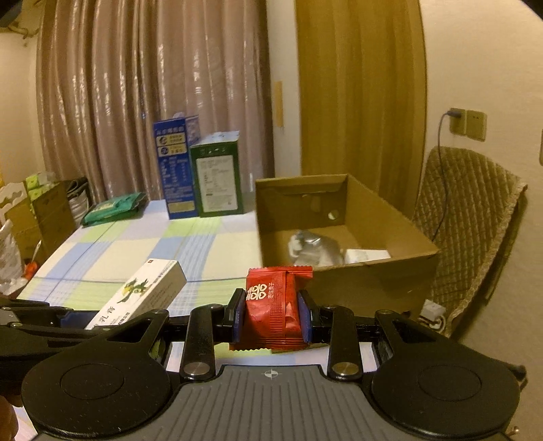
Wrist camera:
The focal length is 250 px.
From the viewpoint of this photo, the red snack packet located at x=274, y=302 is 13 cm away.
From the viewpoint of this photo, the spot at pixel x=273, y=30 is 108 cm away.
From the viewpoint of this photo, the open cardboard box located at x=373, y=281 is 26 cm away.
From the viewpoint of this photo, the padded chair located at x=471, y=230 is 56 cm away.
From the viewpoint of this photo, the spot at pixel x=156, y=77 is 127 cm away.
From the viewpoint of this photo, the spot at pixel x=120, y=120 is 135 cm away.
